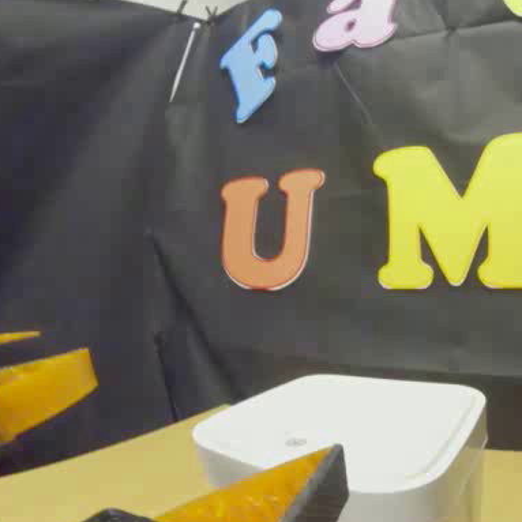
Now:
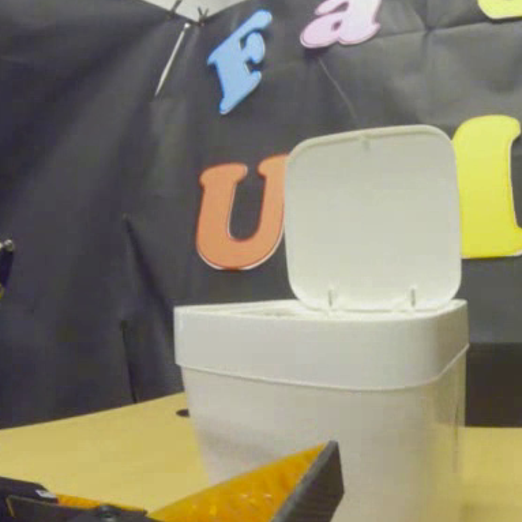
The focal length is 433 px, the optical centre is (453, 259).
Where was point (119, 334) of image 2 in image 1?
[154, 349]
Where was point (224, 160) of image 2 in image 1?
[244, 173]
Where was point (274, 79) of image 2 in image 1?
[289, 86]
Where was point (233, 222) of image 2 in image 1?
[258, 240]
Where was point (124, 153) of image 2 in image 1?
[143, 167]
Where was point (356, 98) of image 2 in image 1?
[375, 109]
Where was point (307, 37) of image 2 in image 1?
[320, 39]
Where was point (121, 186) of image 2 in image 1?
[143, 201]
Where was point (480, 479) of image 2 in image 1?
out of view
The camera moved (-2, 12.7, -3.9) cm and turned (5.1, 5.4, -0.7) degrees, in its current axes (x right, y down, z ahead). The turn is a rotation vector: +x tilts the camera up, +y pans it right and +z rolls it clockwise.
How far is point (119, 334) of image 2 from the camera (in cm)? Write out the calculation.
Match in image 1: (154, 349)
Lens distortion: too large to triangulate
Depth ≈ 90.7 cm
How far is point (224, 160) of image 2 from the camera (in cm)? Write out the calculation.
Match in image 1: (244, 173)
Lens distortion: too large to triangulate
Depth ≈ 97.3 cm
